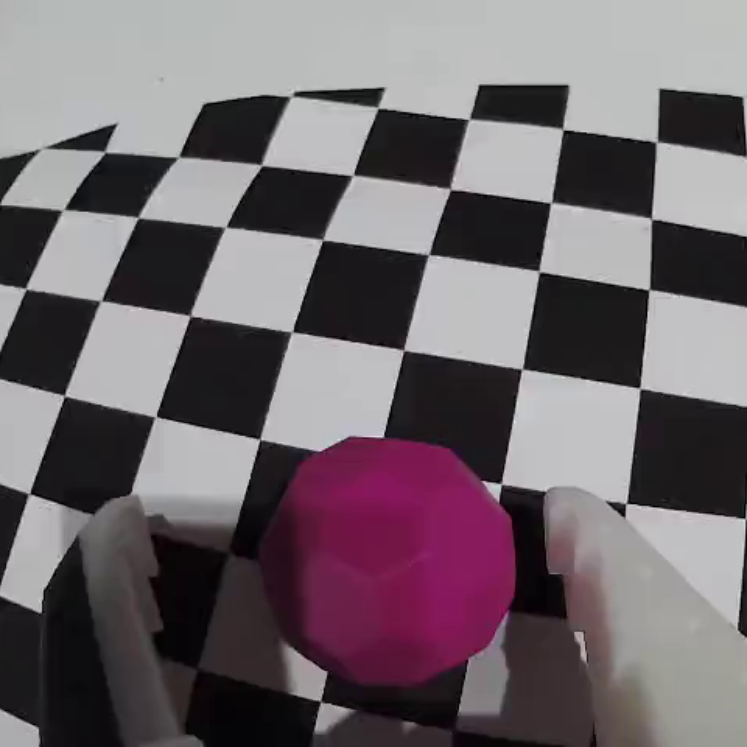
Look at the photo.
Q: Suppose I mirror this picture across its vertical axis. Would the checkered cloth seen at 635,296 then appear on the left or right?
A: Left
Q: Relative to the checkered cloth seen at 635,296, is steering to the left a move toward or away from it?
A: Away from
